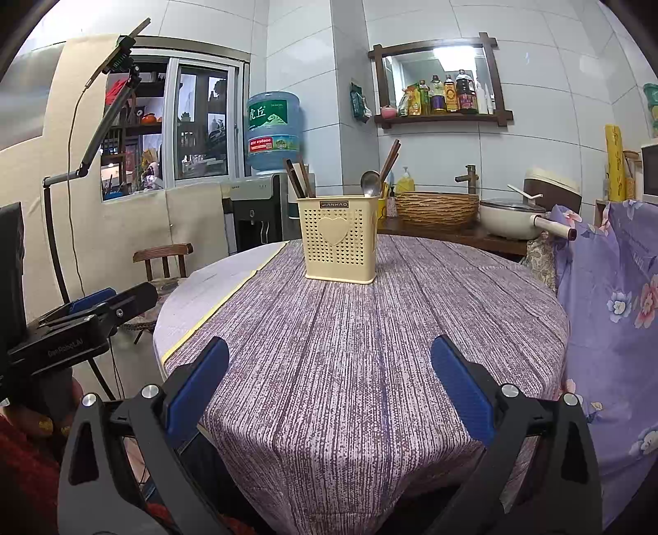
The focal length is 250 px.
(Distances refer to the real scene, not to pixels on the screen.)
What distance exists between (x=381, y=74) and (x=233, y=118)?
0.880m

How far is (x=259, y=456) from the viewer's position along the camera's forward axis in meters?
0.159

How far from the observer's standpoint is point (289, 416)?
7.11 inches

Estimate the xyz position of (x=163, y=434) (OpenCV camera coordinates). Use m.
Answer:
(-0.046, 0.047, 0.047)

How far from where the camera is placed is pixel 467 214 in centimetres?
87.7

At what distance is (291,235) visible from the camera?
1.108 meters

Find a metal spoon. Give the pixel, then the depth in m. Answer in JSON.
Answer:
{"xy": [370, 183], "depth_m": 0.436}

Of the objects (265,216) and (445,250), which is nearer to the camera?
(445,250)

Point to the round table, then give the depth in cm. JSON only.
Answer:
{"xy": [370, 350], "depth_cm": 26.6}

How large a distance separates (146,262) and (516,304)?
3.741 ft

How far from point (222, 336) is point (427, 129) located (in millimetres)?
1359

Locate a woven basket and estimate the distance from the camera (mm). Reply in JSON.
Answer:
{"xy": [437, 208], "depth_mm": 875}

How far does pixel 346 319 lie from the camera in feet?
1.101

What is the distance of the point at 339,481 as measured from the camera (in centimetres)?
13.9

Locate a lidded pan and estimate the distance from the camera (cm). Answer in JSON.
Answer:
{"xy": [510, 218], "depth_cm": 68.2}

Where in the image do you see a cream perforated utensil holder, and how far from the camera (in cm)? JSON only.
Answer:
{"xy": [338, 243], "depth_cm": 44.8}

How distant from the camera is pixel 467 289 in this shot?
0.397 meters

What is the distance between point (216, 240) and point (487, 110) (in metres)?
1.478

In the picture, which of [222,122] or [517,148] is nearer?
[517,148]

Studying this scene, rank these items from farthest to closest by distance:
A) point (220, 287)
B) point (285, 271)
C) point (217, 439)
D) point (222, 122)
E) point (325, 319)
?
point (222, 122), point (285, 271), point (220, 287), point (325, 319), point (217, 439)

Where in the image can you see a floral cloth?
[613, 309]

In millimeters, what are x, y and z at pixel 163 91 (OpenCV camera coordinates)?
(-861, -901, 855)

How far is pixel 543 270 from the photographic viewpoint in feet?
2.076
